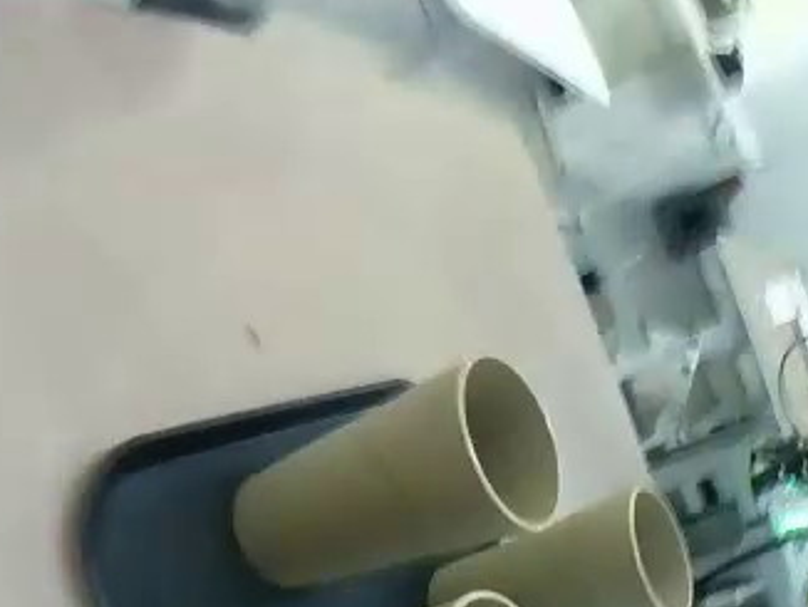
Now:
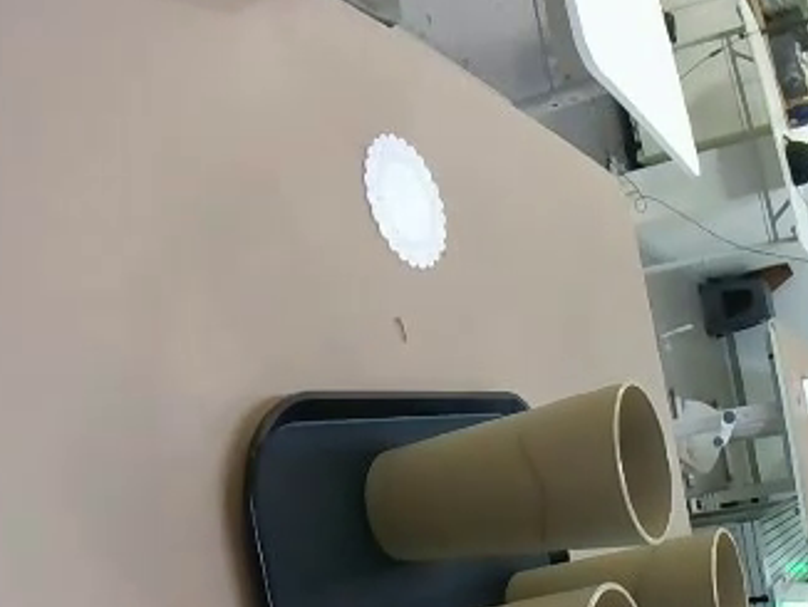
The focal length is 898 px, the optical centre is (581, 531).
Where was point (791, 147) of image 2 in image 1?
[717, 57]
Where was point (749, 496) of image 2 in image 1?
[737, 417]
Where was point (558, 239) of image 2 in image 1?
[443, 199]
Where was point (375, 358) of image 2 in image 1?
[228, 376]
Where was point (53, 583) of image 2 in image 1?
out of view
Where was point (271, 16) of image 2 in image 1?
[50, 45]
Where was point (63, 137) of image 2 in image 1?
out of view
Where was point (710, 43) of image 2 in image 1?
out of view
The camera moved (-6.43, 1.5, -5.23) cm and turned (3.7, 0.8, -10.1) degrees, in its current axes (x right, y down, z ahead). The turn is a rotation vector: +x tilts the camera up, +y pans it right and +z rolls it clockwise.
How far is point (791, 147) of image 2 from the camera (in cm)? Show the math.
Match in image 1: (717, 57)
Lens distortion: too large to triangulate
Estimated depth ≈ 329.8 cm
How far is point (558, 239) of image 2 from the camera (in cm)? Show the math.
Match in image 1: (443, 199)
Lens distortion: too large to triangulate
Estimated depth ≈ 83.5 cm
